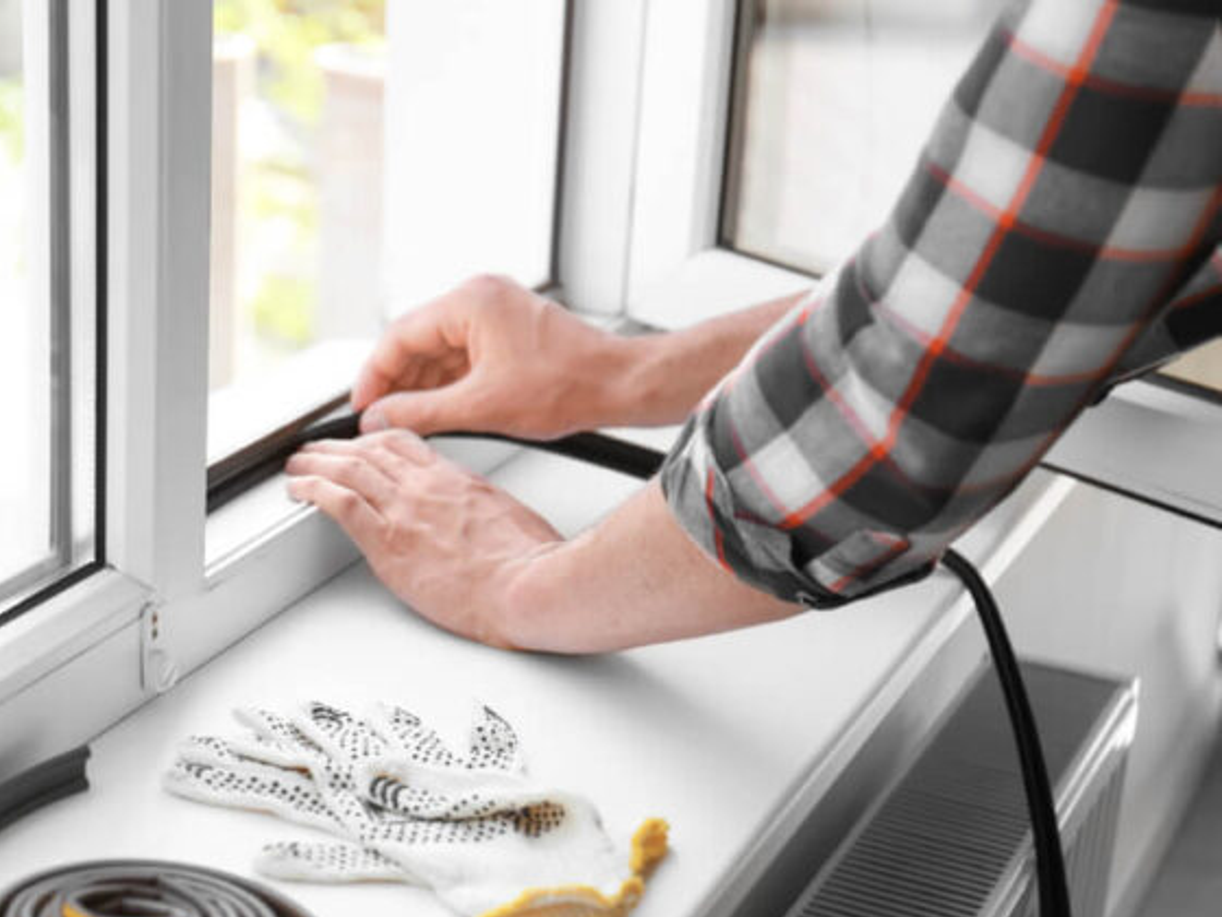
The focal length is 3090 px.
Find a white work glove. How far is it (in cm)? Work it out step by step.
Position in the image: (424, 817)
Edges: (184, 747), (642, 883)
Apparent size = sqrt((642 - 184)^2 + (883 - 747)^2) = 478 px
Real size: about 21.4 cm
Distance = focal length * real size / apparent size = 3090 * 21.4 / 478 = 138.3 cm
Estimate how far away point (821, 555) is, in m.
1.278
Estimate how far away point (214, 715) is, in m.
1.478
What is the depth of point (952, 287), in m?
1.164
